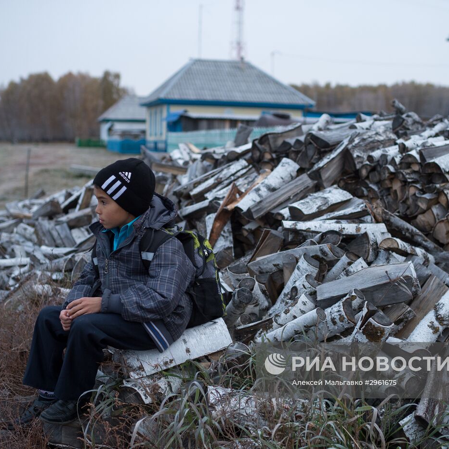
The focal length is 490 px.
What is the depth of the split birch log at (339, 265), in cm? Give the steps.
Opposite edges: (323, 283), (353, 253)
True size ≈ 31.0 cm
Size in pixels = √((353 − 323)² + (283 − 253)²) = 42 px
Depth = focal length × true size ÷ size in pixels = 490 × 31.0 ÷ 42 = 361.7 cm
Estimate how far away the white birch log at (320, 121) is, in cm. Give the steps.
Opposite edges: (327, 113), (311, 130)
True size ≈ 32.2 cm
Size in pixels = √((327 − 311)² + (130 − 113)²) = 23 px
Depth = focal length × true size ÷ size in pixels = 490 × 32.2 ÷ 23 = 686.0 cm
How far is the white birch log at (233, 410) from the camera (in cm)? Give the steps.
Opposite edges: (207, 397), (265, 420)
True size ≈ 31.8 cm
Size in pixels = √((265 − 207)² + (420 − 397)²) = 62 px
Depth = focal length × true size ÷ size in pixels = 490 × 31.8 ÷ 62 = 251.3 cm
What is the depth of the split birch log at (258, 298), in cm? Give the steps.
Opposite edges: (249, 277), (259, 318)
True size ≈ 30.3 cm
Size in pixels = √((259 − 249)² + (318 − 277)²) = 42 px
Depth = focal length × true size ÷ size in pixels = 490 × 30.3 ÷ 42 = 353.5 cm
